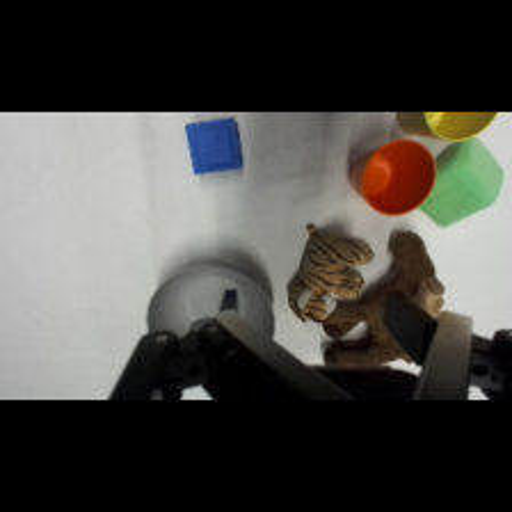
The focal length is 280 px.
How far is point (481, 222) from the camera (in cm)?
39.7
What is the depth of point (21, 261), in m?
0.414
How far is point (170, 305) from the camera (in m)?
0.417
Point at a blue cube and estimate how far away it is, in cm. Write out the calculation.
Position in the image: (213, 145)
Opposite edges: (190, 149), (238, 143)
Span in pixels = sqrt((238 - 190)**2 + (149 - 143)**2) = 48 px
True span ~ 5.5 cm
Depth = focal length * true span / span in pixels = 280 * 5.5 / 48 = 32.1 cm
